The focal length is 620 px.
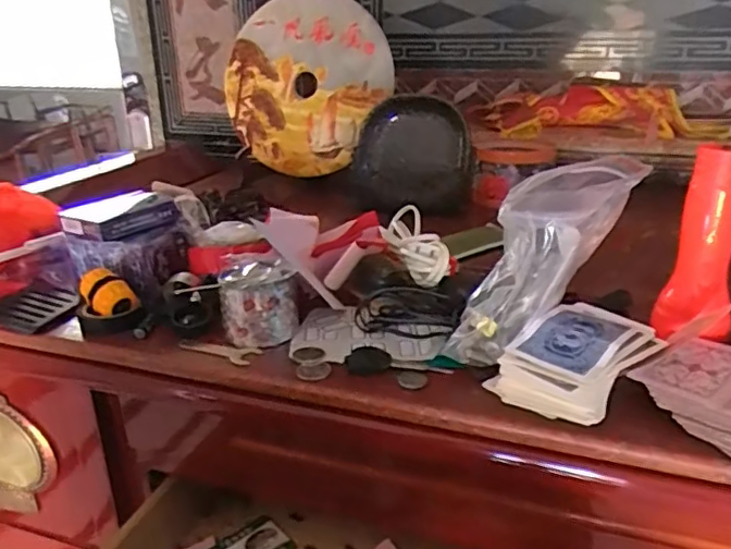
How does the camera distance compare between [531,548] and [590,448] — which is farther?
[531,548]

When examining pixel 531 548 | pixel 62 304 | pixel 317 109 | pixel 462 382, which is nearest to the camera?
pixel 462 382

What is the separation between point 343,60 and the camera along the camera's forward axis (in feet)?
2.674

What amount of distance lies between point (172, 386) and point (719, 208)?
0.423m

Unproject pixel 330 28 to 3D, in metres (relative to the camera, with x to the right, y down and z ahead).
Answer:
(-0.047, -0.326, 0.814)

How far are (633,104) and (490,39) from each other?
260 mm

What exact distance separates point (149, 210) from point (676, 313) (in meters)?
0.453

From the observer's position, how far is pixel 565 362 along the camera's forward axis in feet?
1.257

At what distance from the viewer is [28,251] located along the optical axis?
22.27 inches

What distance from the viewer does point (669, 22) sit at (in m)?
0.947

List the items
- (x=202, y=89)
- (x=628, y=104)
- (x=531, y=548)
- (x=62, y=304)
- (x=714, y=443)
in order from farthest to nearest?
(x=202, y=89)
(x=628, y=104)
(x=62, y=304)
(x=531, y=548)
(x=714, y=443)

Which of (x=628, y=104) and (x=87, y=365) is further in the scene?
(x=628, y=104)

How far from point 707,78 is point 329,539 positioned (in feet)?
2.902

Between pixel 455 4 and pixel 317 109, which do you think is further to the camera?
pixel 455 4

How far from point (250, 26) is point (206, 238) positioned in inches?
16.70

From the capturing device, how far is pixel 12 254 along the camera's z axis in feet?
1.795

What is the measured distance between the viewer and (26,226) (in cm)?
61.3

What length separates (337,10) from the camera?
800 millimetres

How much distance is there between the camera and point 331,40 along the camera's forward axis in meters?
0.823

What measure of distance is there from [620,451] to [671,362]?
0.090 metres

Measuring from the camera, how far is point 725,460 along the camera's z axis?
352 mm

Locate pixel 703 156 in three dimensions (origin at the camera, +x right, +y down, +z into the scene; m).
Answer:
(0.233, -0.081, 0.425)

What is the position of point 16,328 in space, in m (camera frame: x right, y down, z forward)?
(-0.288, 0.044, 0.507)
